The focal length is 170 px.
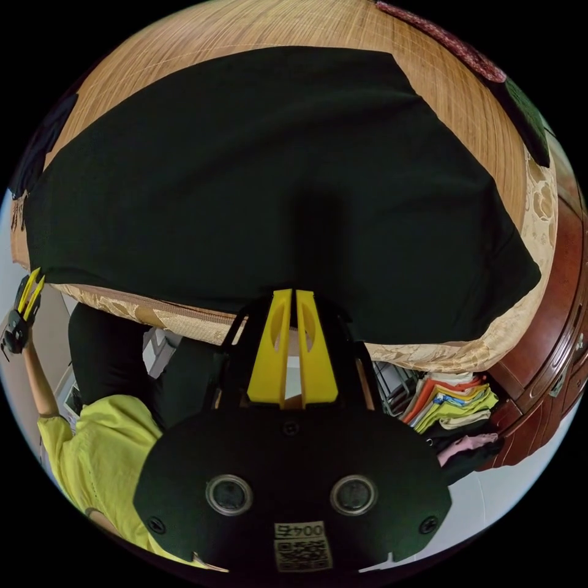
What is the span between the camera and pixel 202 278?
0.589 ft

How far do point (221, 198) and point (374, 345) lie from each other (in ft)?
0.989

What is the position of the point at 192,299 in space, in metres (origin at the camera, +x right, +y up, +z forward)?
(-0.125, -0.001, 0.194)

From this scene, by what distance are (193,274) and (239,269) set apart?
0.059 meters

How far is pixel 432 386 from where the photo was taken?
44.0cm

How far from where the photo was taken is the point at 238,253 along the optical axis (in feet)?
0.535

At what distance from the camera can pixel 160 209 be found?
13.1 centimetres

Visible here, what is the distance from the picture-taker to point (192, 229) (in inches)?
5.80

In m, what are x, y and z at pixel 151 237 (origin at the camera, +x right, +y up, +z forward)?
(-0.159, 0.070, 0.147)

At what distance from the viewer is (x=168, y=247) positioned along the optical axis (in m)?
0.157

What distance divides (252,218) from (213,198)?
4.2 centimetres

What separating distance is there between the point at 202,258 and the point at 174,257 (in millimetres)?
38

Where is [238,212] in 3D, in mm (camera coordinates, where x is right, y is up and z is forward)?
(-48, 79, 140)

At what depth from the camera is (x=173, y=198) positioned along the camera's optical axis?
127 millimetres

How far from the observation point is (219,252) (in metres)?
0.162

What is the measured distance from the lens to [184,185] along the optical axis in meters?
0.121

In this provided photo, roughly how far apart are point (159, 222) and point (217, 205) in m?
0.072
